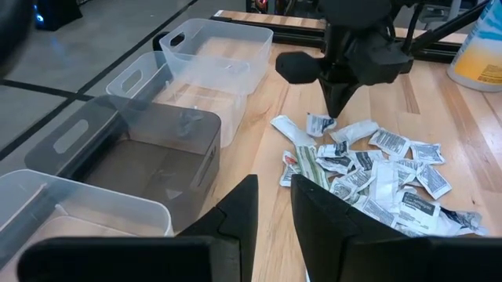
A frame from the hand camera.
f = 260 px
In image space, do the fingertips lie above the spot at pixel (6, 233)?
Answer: Yes.
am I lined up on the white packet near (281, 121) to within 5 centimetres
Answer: no
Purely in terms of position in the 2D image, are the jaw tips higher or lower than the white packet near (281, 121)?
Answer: Lower.
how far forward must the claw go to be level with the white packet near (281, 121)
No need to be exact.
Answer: About 13 inches.
